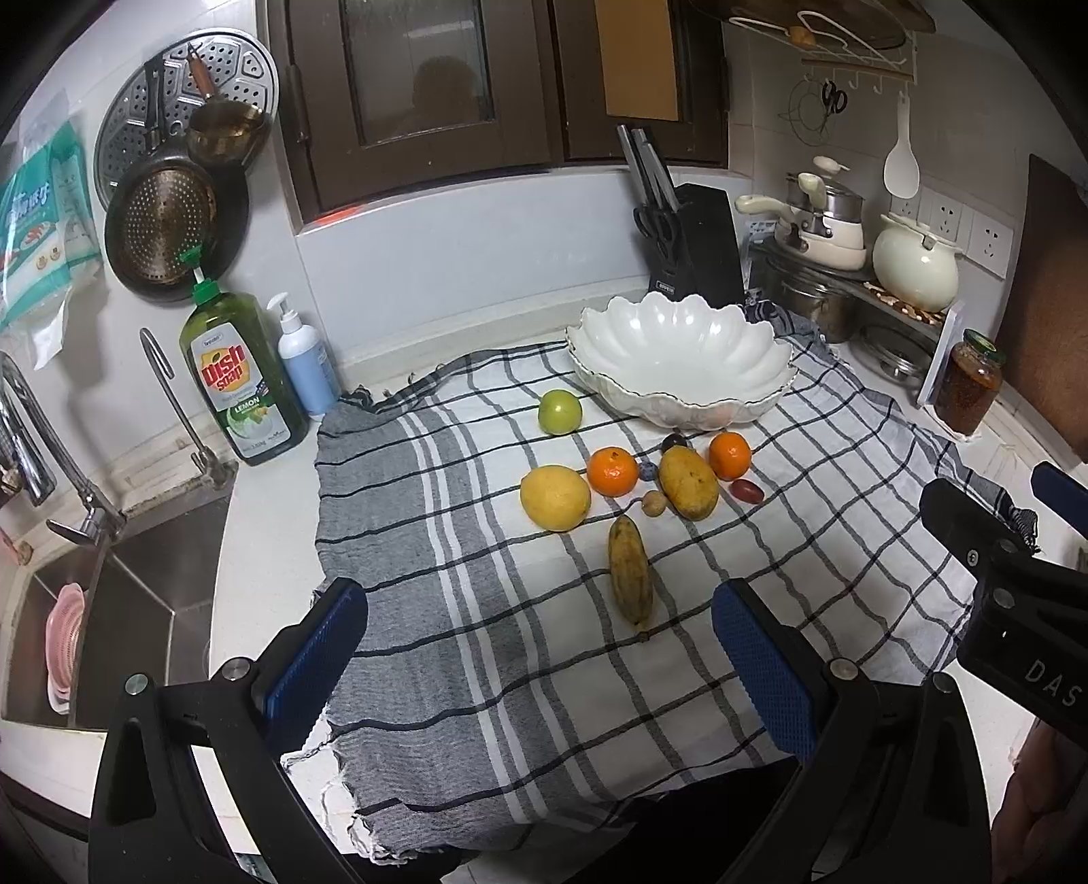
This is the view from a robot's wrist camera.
If you cropped inward from the right edge of this photo, which would be cut off first, the banana or the blue pump bottle near (308, 361)?
the banana

If you ran a tape measure from the lens to each object, which of the black knife block near (694, 239) or the lemon would give the smaller reading?
the lemon

If the image were rotated 180 degrees, which side of the green apple would the red date-like fruit near (746, 490) be on, right or left?
left

Would a gripper starting at the right edge of the image have more or less risk of hitting the red date-like fruit near (746, 490) than one at the left edge?
more

Reading the photo row by row from the top, which of the blue pump bottle near (308, 361) or the lemon would you reach first?
the blue pump bottle

